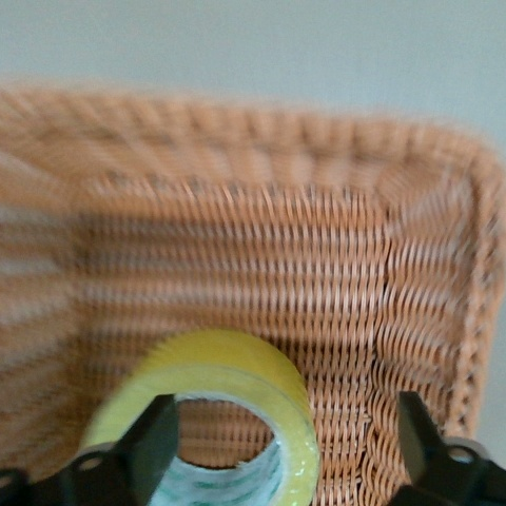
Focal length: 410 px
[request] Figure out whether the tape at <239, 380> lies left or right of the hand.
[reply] Left.
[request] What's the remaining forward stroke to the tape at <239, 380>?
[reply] 1.9 centimetres.
